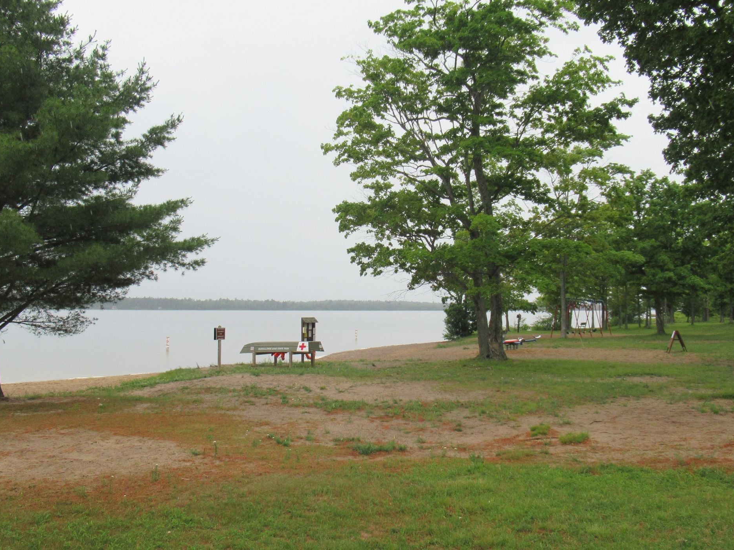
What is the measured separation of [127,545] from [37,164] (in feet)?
29.5

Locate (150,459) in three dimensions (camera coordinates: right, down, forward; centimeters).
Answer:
(-261, 223, 714)

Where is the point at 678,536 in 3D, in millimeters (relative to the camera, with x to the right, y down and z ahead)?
(2372, 1989, 4381)

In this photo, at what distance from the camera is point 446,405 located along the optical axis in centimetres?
1130

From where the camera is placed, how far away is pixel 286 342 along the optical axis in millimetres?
21096

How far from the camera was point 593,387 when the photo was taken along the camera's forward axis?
13242 mm

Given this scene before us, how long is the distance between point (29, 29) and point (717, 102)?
552 inches

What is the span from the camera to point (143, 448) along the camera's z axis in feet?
25.5

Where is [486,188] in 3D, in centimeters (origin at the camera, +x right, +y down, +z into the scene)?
(401, -289, 1948)

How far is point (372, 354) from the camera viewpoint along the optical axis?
29114mm

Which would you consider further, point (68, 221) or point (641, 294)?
point (641, 294)

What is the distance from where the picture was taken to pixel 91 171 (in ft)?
42.1

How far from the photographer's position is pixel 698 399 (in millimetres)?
11019

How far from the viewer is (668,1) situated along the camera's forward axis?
10.6 m

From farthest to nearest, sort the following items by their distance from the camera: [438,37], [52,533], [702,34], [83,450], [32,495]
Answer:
[438,37] → [702,34] → [83,450] → [32,495] → [52,533]

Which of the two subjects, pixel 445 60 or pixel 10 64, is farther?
pixel 445 60

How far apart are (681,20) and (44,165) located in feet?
41.2

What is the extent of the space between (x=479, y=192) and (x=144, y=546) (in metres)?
17.5

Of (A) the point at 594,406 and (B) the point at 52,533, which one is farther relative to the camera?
(A) the point at 594,406

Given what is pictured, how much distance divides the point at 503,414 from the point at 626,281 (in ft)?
96.8

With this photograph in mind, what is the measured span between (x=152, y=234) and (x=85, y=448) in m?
6.16

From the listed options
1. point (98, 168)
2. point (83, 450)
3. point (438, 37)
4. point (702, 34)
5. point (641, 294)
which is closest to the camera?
point (83, 450)

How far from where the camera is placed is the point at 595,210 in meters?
19.0
